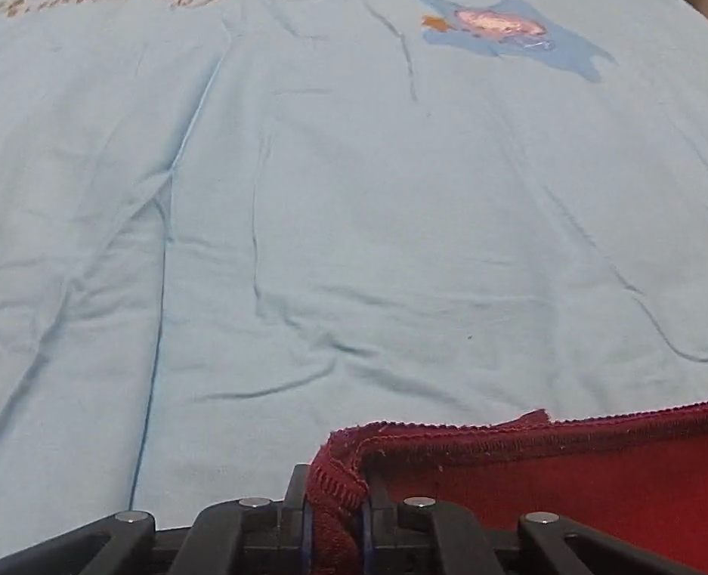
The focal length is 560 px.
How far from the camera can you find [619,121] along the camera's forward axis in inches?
19.19

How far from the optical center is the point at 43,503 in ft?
0.56

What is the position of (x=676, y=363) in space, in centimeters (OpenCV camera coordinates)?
(18.3, 3.9, 28.0)

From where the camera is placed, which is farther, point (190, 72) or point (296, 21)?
point (296, 21)

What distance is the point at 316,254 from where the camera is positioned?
30.0cm

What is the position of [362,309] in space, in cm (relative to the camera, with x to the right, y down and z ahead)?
(0.4, 1.1, 27.5)

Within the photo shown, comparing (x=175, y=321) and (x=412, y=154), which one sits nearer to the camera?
(x=175, y=321)

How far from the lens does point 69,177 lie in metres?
0.32

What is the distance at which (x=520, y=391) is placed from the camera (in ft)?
0.83

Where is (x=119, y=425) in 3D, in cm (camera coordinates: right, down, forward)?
(-9.3, 5.3, 20.6)

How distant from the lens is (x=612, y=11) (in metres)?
0.81

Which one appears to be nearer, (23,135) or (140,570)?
(140,570)

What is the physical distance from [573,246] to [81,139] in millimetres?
338

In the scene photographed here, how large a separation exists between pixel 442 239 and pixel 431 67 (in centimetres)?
26.7

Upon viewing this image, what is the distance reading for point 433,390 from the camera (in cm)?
24.7

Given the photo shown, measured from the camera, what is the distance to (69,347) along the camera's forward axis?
225 millimetres

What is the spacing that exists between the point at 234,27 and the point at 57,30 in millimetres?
216

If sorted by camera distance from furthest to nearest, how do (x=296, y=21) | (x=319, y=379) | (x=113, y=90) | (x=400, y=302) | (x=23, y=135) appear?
(x=296, y=21) → (x=113, y=90) → (x=23, y=135) → (x=400, y=302) → (x=319, y=379)

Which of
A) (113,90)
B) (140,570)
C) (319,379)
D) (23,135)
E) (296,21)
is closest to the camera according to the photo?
(140,570)

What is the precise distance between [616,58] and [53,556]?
30.01 inches

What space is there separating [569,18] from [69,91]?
0.70m

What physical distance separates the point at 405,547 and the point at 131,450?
14.2 centimetres

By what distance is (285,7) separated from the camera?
621 millimetres
